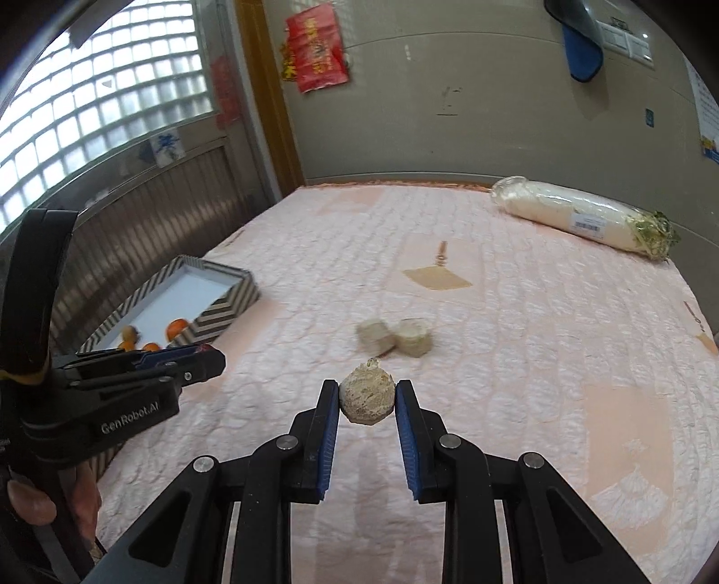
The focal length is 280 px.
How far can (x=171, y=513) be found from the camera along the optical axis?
4.5 cm

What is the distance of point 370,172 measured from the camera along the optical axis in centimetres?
70.9

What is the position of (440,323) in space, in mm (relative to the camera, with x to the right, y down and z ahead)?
(70, 3, 239)

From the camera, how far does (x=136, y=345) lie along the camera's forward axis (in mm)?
288

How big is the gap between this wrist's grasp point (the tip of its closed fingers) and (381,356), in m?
0.095

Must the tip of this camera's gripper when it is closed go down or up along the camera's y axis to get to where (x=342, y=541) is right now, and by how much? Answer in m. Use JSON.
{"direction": "down", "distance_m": 0.092}

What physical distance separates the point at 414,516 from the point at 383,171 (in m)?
0.772

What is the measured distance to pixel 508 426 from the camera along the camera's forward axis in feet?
0.516

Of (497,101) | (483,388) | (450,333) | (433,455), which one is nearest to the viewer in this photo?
(433,455)

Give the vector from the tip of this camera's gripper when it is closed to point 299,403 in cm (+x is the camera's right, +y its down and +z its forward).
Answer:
(-4.8, 2.7, 7.1)

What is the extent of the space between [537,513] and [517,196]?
417 millimetres

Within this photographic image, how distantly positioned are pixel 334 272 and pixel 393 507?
0.257 meters

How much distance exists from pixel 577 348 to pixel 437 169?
60.8 centimetres

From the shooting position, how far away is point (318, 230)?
16.83 inches

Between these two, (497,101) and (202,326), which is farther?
(497,101)

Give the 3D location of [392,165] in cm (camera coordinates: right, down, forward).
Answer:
(8.7, -41.9, 67.0)

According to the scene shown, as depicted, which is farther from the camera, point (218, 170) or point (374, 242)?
point (218, 170)

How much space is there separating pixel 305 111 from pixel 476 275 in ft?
2.373

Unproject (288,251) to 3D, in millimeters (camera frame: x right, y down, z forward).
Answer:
(-107, -100, 390)

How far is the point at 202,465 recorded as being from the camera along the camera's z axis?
0.205 ft

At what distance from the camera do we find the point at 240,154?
0.605m

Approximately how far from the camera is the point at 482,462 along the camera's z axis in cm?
6.6

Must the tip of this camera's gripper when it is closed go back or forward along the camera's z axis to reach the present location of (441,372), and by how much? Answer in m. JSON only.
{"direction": "forward", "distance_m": 0.071}

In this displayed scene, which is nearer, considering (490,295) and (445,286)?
(490,295)

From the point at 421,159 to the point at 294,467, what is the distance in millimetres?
743

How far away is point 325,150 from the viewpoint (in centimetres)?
70.9

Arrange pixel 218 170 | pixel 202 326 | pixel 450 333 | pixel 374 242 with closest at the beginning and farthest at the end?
pixel 450 333
pixel 202 326
pixel 374 242
pixel 218 170
